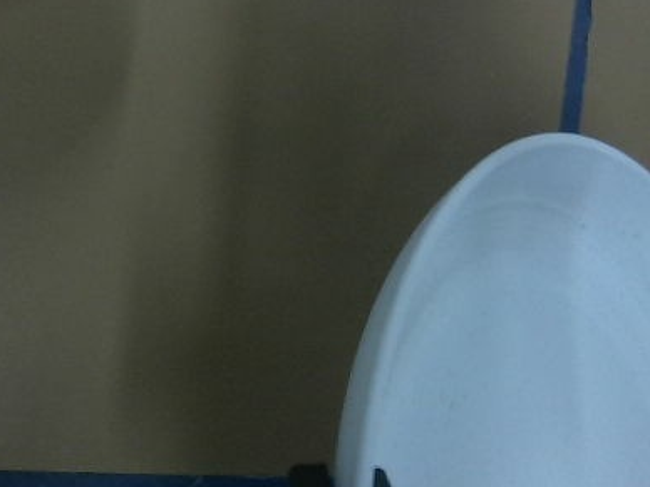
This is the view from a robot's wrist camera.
- Tell me the distance between the surface at (322,15) and the surface at (625,198). Answer in a sentence.
- The surface at (322,15) and the surface at (625,198) sit about 0.125 metres from each other.
- Tell me the distance between the surface at (39,484) and the surface at (598,164). Answer in a sentence.
- The surface at (39,484) and the surface at (598,164) sit about 0.197 metres from each other.
- Tell me the distance between the surface at (456,395) and the surface at (67,320). Answer in a sentence.
- The surface at (456,395) and the surface at (67,320) sit about 0.126 metres from each other.
- Quick one: depth of the surface at (456,395)? Answer in a sentence.
- The distance from the camera to the surface at (456,395) is 0.212 metres.
